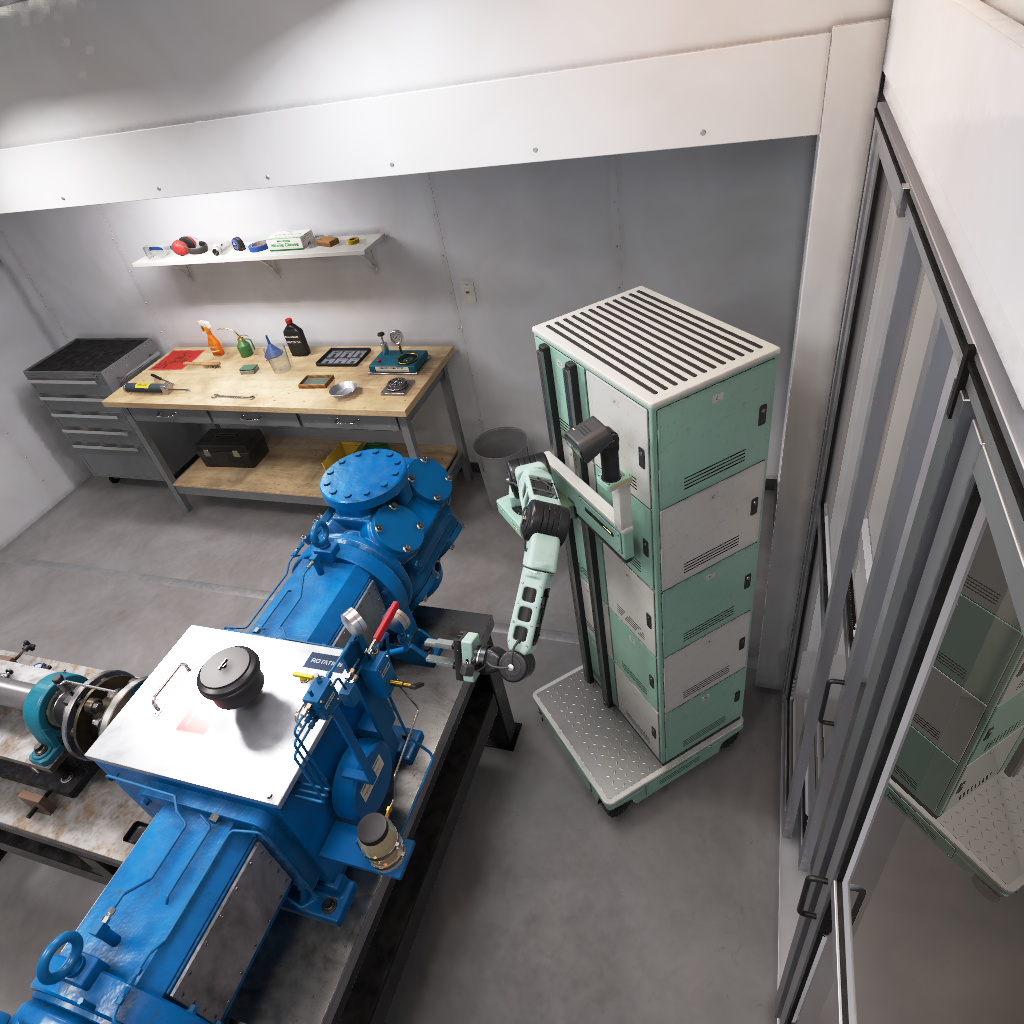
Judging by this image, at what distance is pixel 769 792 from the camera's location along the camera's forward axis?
2.526m

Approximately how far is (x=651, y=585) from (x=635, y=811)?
112.6cm

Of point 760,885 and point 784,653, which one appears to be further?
point 784,653

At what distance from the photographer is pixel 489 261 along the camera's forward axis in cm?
343.4

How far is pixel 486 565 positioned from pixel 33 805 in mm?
2180

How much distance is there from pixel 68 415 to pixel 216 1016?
4155mm

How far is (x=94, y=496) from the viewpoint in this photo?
16.111ft

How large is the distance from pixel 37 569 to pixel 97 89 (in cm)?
334.9

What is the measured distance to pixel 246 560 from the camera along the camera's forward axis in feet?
13.350

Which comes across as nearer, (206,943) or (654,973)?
(206,943)

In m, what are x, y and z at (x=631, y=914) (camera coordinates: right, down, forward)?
(0.403, 1.358, 2.287)

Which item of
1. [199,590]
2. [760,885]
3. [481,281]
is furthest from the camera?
[199,590]

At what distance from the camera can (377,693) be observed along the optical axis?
1.681 meters

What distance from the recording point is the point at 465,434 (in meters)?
4.225

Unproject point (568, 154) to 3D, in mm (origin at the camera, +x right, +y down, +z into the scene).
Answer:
(145, -918, 1739)

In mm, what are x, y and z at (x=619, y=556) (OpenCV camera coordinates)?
(298, 123, 1877)

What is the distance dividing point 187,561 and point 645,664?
311.5 cm

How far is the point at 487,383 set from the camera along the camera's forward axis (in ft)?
12.877

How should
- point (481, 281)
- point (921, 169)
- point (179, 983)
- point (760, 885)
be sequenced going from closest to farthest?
point (921, 169) → point (179, 983) → point (760, 885) → point (481, 281)

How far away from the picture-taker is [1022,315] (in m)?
0.569

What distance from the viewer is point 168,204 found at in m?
3.778

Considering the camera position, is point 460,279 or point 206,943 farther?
point 460,279

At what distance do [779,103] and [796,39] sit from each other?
0.120 metres
